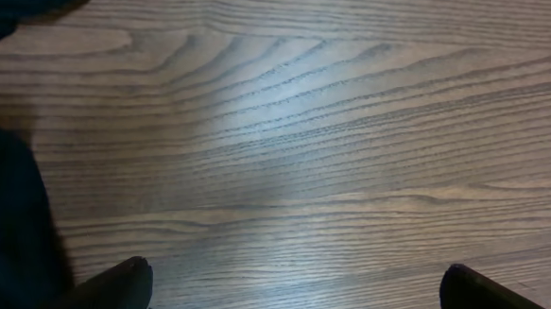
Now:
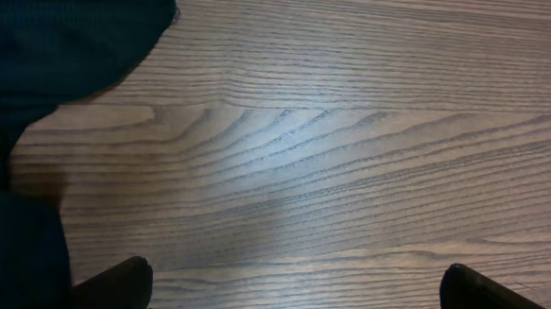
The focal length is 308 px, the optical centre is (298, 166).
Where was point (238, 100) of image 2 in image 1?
[226, 26]
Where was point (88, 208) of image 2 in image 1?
[64, 145]
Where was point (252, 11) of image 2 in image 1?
out of view
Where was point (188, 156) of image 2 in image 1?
[172, 89]
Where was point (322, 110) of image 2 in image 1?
[320, 40]
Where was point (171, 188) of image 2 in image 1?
[154, 124]
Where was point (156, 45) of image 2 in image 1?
out of view
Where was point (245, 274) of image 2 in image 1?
[237, 217]
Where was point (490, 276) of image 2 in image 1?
[490, 222]
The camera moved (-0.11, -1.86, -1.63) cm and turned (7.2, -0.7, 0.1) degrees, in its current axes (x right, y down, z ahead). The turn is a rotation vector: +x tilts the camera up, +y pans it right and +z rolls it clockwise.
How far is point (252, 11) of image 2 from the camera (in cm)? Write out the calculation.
Same point in image 1: out of view, so can't triangulate
Estimated depth ≈ 23.7 cm
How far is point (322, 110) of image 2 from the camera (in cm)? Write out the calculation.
Same point in image 1: (320, 40)
Lens distortion: small
Without the rotation = (320, 40) rotated by (-7.2, 0.7, -0.1) degrees = (323, 83)
Disparity in y = 83 − 110 = -27 px
Pixels from centre = 83 − 166 = -83 px
Depth = (focal length × move down − pixels from centre × move ahead) / disparity = (308 × (-1.86) − (-83) × (-1.63)) / (-27) = (-572.88 − 135.29) / (-27) = -708.17 / (-27) = 26.2 cm
